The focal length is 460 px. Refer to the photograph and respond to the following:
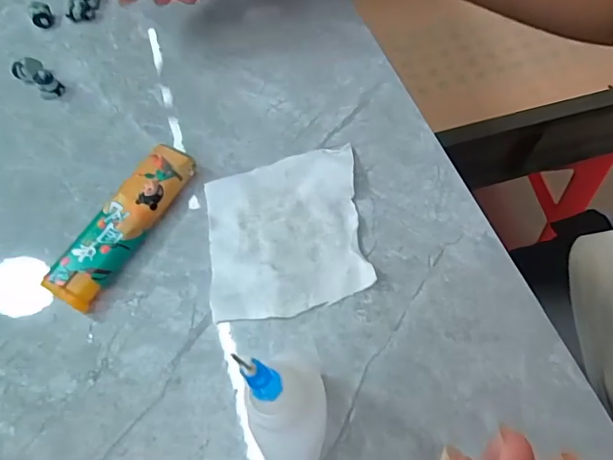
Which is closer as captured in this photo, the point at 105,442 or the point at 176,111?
the point at 105,442

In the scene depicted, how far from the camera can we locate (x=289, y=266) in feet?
0.61

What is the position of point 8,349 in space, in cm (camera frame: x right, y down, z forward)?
(-11.5, 4.6, 18.1)

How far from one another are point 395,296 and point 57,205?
15.5 cm

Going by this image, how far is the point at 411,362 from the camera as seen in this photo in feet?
0.55

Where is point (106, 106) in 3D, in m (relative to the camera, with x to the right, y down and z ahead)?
(-0.103, -0.063, 0.237)

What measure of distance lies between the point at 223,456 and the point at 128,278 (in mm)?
80

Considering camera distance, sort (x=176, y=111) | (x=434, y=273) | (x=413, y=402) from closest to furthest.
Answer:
1. (x=413, y=402)
2. (x=434, y=273)
3. (x=176, y=111)

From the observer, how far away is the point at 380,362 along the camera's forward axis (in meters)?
0.17

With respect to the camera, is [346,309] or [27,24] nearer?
[346,309]

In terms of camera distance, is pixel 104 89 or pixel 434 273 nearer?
pixel 434 273

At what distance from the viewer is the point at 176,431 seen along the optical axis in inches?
6.37

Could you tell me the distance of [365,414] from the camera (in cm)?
16.0

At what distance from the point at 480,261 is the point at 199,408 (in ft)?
0.39

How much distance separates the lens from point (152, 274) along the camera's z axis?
0.628ft

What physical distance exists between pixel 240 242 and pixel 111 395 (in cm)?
7.4

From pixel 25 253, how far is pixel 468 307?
185 millimetres

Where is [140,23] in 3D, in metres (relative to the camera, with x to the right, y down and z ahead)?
(-0.095, -0.118, 0.263)

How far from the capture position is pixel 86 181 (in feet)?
0.70

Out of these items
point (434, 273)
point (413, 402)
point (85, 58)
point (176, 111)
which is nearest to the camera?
point (413, 402)

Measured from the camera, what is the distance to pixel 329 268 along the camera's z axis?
184 mm

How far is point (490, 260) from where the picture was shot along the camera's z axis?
182mm

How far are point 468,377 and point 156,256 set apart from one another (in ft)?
0.43
